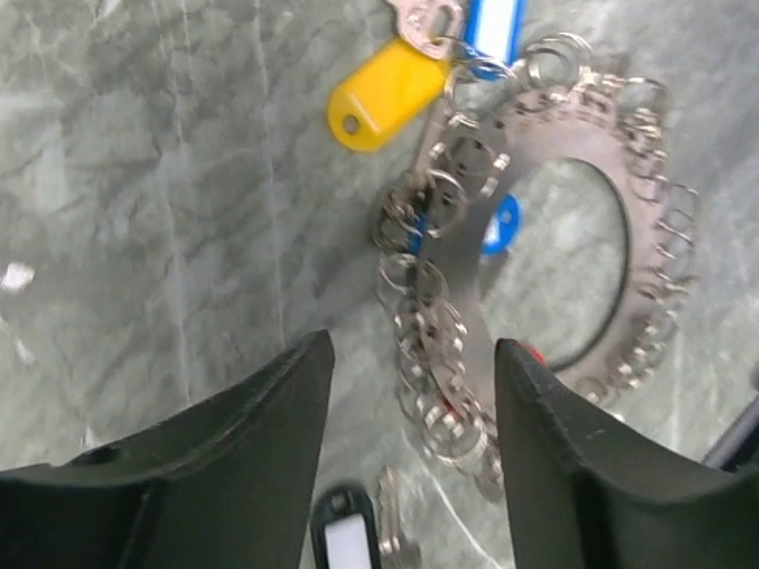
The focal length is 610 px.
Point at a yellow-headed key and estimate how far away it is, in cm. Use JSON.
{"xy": [386, 92], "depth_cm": 18.8}
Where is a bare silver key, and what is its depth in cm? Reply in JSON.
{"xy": [428, 11], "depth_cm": 19.4}
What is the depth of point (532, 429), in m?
0.09
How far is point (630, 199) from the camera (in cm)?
26.5
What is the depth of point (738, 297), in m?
0.33
